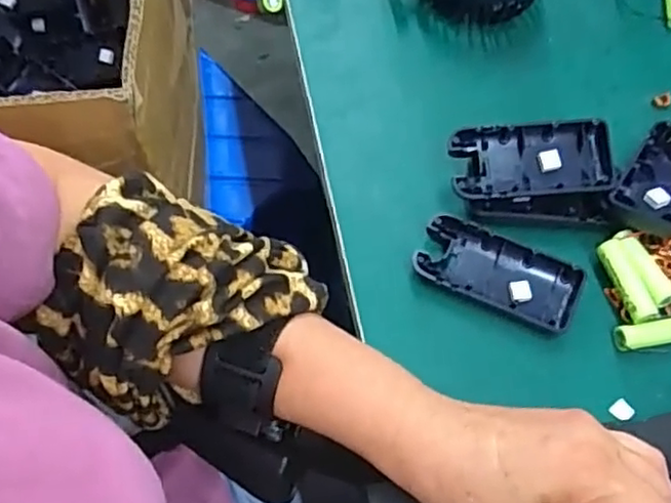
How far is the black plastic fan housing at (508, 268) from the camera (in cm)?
38.3
